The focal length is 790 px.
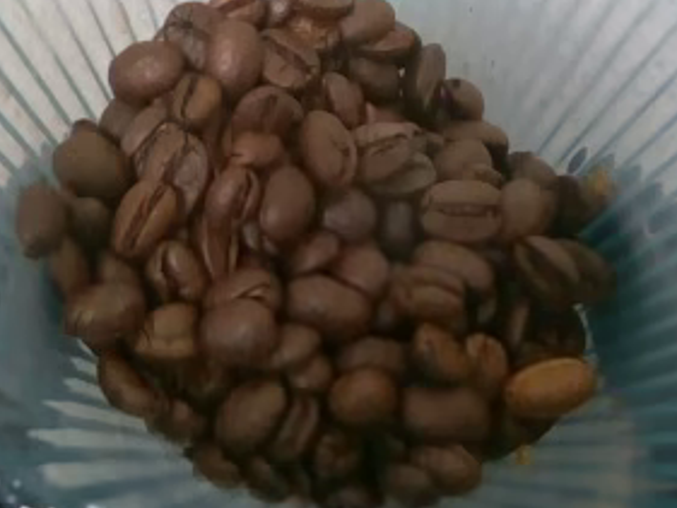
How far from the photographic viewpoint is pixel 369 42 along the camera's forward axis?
13.4cm

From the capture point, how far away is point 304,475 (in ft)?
0.377

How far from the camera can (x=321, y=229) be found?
0.393 ft

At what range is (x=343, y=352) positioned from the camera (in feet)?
0.386

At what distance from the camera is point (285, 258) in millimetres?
118

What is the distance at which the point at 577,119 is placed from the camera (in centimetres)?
14.5

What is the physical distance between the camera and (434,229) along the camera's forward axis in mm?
124

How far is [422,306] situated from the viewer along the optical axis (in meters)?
0.118

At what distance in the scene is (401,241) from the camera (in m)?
0.123
